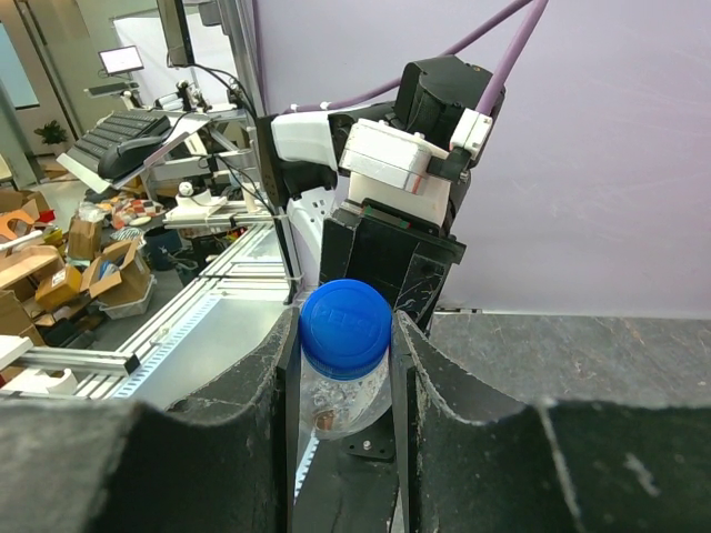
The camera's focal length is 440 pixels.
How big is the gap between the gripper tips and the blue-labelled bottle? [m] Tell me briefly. Looks like 0.015 m.
